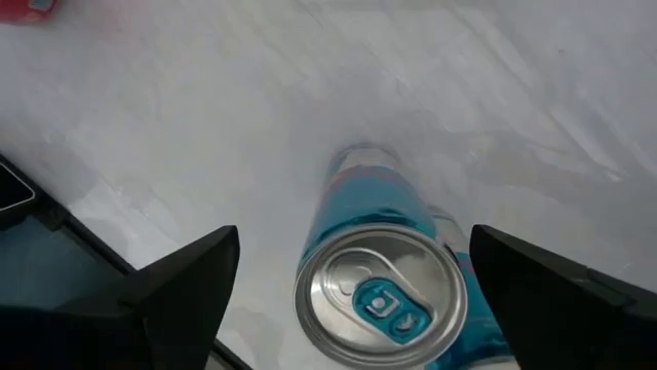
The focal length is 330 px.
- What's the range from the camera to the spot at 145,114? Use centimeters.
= 22.6
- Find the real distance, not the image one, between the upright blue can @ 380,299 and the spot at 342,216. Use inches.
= 1.1
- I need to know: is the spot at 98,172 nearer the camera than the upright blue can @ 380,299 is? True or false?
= false
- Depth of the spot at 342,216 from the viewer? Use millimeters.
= 107
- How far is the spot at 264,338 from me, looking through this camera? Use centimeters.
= 27.9
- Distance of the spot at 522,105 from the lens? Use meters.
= 0.207
